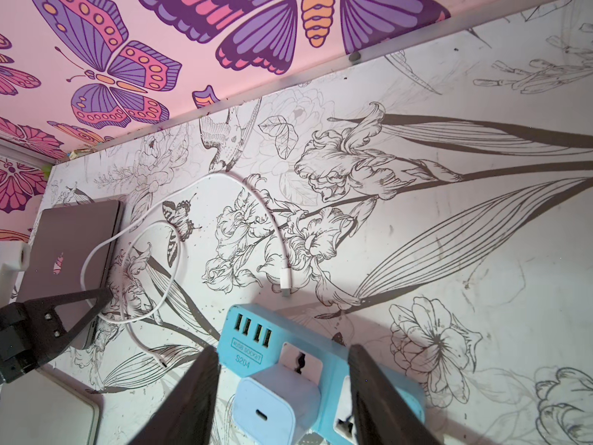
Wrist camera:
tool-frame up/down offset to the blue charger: down 7.1 cm
